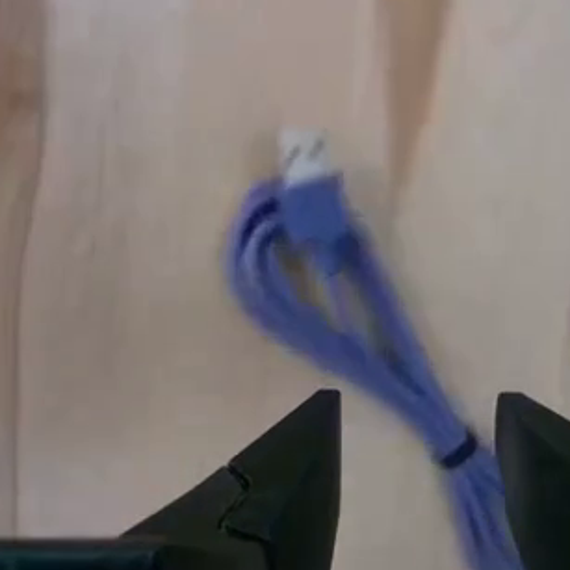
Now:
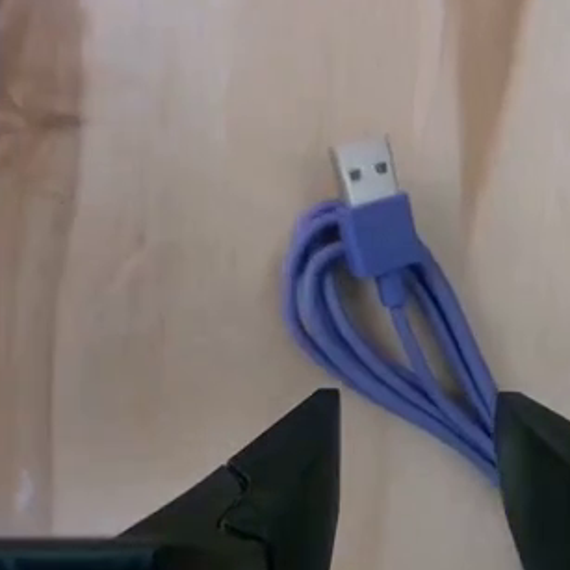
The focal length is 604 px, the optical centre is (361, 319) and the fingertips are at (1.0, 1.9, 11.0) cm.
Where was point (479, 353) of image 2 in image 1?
[410, 321]
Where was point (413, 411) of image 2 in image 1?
[354, 377]
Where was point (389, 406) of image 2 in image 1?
[332, 371]
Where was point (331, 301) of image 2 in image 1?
[272, 271]
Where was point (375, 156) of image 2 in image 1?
[314, 136]
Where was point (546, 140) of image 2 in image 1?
[466, 132]
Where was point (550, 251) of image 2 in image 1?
[471, 231]
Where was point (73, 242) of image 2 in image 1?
[36, 218]
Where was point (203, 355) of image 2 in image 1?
[158, 322]
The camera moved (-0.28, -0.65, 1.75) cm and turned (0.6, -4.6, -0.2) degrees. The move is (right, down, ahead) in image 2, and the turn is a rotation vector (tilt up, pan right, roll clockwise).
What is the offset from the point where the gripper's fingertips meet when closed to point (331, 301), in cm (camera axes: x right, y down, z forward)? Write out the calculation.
Match in image 1: (272, 271)
Lens distortion: small
With the camera's turn undone = (272, 271) rotated by (-0.6, 4.6, 0.2) degrees = (321, 278)
Shift in y = 278 − 301 = -23 px
Pixels from centre = 278 − 319 = -41 px
Depth = (focal length × move down − pixels from centre × move ahead) ÷ shift = (604 × (-0.65) − (-41) × 1.75) ÷ (-23) = (-392.6 − (-71.75)) ÷ (-23) = -320.85 ÷ (-23) = 14.0 cm
Right of the camera = (x − centre x) × depth ÷ focal length = (331 − 361) × 14.0 ÷ 604 = -0.7 cm
Down from the camera = (y − centre y) × depth ÷ focal length = (301 − 319) × 14.0 ÷ 604 = -0.4 cm
From the fingertips = (right, down, depth) − fingertips = (-0.7, -0.4, 14.0) − (1.0, 1.9, 11.0) = (-1.7, -2.3, 3.0) cm
Between the fingers? no
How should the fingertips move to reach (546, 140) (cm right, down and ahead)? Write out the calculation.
Match in image 1: (466, 132)
Lens distortion: small
With the camera's turn undone = (466, 132) rotated by (-0.6, 4.6, 0.2) degrees = (517, 136)
Shift in x = 517 − 546 = -29 px
Pixels from centre = 517 − 361 = 156 px
Depth = (focal length × move right − pixels from centre × move ahead) ÷ shift = (604 × (-0.28) − 156 × 1.75) ÷ (-29) = (-169.12 − 273) ÷ (-29) = -442.12 ÷ (-29) = 15.2 cm
Right of the camera = (x − centre x) × depth ÷ focal length = (546 − 361) × 15.2 ÷ 604 = 4.7 cm
Down from the camera = (y − centre y) × depth ÷ focal length = (140 − 319) × 15.2 ÷ 604 = -4.5 cm
From the fingertips = (right, down, depth) − fingertips = (4.7, -4.5, 15.2) − (1.0, 1.9, 11.0) = (3.7, -6.4, 4.2) cm
Between the fingers? no
